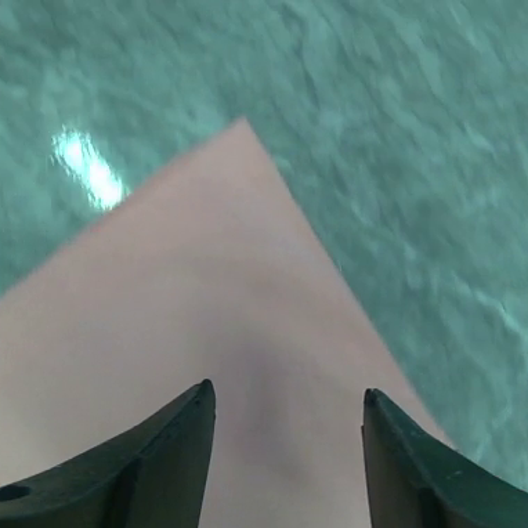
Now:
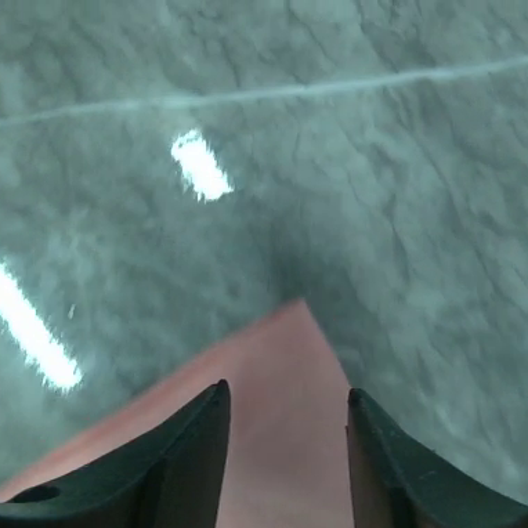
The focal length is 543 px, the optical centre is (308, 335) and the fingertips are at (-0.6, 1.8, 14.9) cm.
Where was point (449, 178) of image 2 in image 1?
[338, 30]
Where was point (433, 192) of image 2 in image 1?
[328, 40]
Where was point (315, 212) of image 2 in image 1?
[246, 53]
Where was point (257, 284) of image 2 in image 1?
[209, 107]
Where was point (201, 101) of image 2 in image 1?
out of view
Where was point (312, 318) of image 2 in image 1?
[253, 133]
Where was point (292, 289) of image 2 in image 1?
[235, 111]
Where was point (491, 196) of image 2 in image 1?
[369, 43]
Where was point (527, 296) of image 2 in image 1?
[402, 116]
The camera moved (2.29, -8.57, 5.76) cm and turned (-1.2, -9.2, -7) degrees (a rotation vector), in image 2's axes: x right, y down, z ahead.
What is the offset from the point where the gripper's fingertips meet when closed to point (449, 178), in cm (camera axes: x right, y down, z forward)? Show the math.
Match in image 1: (338, 30)
Lens distortion: small
With the camera's turn undone = (338, 30) rotated by (1.2, 9.2, 7) degrees = (467, 18)
Disparity in y = 18 - 178 = -160 px
Pixels from centre = 18 - 335 = -317 px
Depth = (focal length * move down - pixels from centre * move ahead) / disparity = (543 * (-8.57) - (-317) * 5.76) / (-160) = (-4653.51 - (-1825.92)) / (-160) = -2827.59 / (-160) = 17.7 cm
Right of the camera = (x - centre x) * depth / focal length = (449 - 308) * 17.7 / 543 = 4.6 cm
Down from the camera = (y - centre y) * depth / focal length = (178 - 335) * 17.7 / 543 = -5.1 cm
From the fingertips = (right, down, depth) - fingertips = (4.6, -5.1, 17.7) - (-0.6, 1.8, 14.9) = (5.2, -6.9, 2.8) cm
Between the fingers? no
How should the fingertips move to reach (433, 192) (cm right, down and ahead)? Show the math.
Match in image 1: (328, 40)
Lens distortion: small
With the camera's turn undone = (328, 40) rotated by (1.2, 9.2, 7) degrees = (455, 28)
Disparity in y = 28 - 192 = -164 px
Pixels from centre = 28 - 335 = -307 px
Depth = (focal length * move down - pixels from centre * move ahead) / disparity = (543 * (-8.57) - (-307) * 5.76) / (-164) = (-4653.51 - (-1768.32)) / (-164) = -2885.19 / (-164) = 17.6 cm
Right of the camera = (x - centre x) * depth / focal length = (433 - 308) * 17.6 / 543 = 4.1 cm
Down from the camera = (y - centre y) * depth / focal length = (192 - 335) * 17.6 / 543 = -4.6 cm
From the fingertips = (right, down, depth) - fingertips = (4.1, -4.6, 17.6) - (-0.6, 1.8, 14.9) = (4.7, -6.4, 2.7) cm
Between the fingers? no
